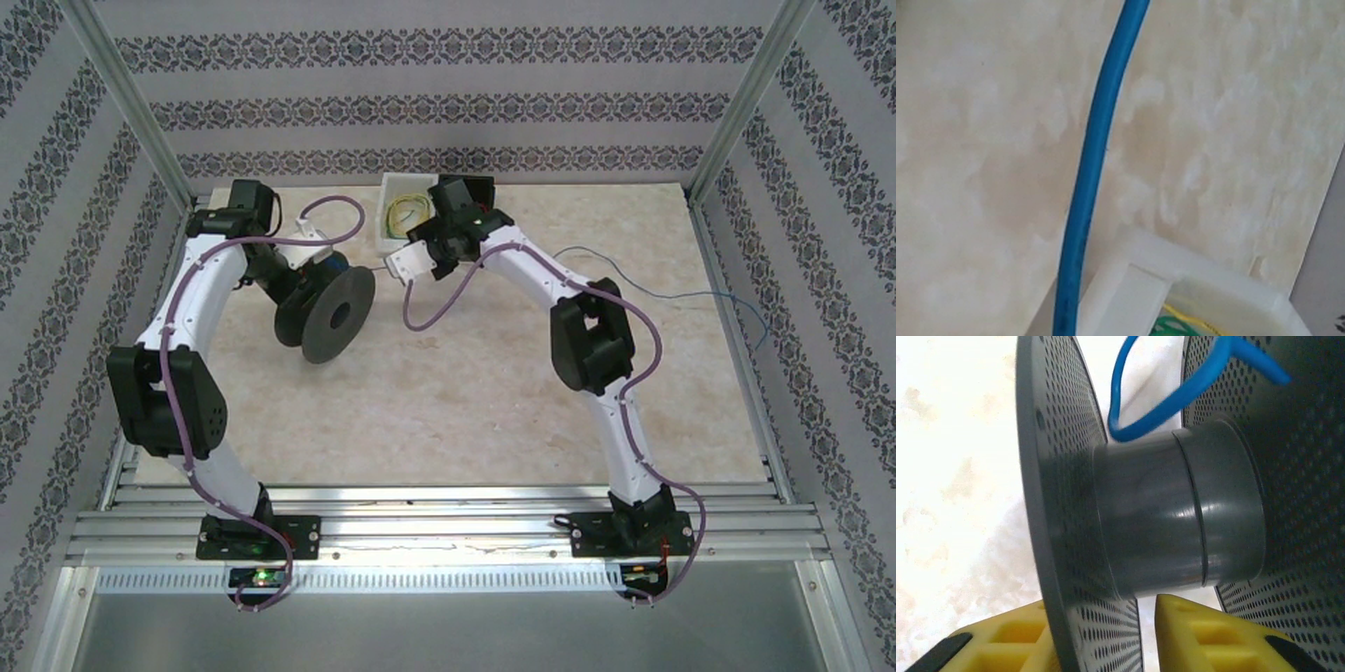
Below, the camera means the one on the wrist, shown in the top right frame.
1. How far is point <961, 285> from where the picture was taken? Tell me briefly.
In this image, the depth of point <961, 285> is roughly 7.4 inches.
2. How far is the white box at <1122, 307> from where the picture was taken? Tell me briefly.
In this image, the depth of the white box at <1122, 307> is roughly 7.9 inches.
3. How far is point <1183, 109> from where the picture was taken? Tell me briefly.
In this image, the depth of point <1183, 109> is roughly 11.3 inches.
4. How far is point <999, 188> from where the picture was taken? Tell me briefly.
In this image, the depth of point <999, 188> is roughly 7.9 inches.
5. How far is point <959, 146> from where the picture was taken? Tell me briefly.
In this image, the depth of point <959, 146> is roughly 7.4 inches.
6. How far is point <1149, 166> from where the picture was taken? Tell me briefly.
In this image, the depth of point <1149, 166> is roughly 10.6 inches.
